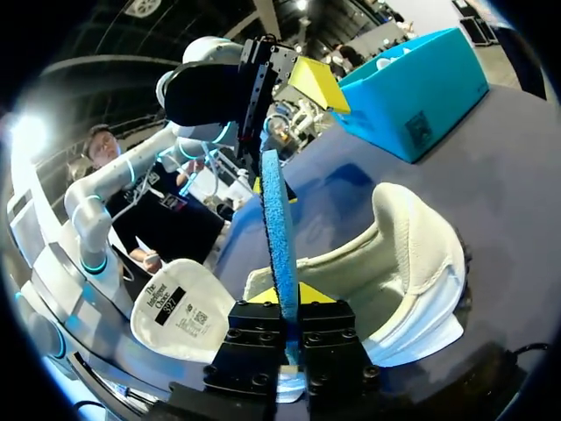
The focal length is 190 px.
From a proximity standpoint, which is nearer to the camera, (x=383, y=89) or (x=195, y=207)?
(x=383, y=89)

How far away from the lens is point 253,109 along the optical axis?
0.156 meters

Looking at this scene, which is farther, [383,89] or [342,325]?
[383,89]

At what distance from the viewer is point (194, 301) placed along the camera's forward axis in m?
0.115

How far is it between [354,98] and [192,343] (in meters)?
0.359

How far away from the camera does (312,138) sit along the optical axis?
125.98 inches

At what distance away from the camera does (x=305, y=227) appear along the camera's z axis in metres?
0.347

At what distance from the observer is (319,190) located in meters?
0.406

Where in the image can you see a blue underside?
[279, 238]

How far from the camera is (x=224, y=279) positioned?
0.478m

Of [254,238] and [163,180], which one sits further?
[163,180]

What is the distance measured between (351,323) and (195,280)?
0.362ft

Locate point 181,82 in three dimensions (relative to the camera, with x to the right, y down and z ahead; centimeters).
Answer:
(-9.7, -11.5, 10.7)

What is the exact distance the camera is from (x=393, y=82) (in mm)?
163

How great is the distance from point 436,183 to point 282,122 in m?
3.302

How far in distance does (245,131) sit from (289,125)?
125.19 inches

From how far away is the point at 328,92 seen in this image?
3.24 inches

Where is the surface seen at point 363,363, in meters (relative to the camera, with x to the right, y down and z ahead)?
(0.025, 0.053, 0.047)
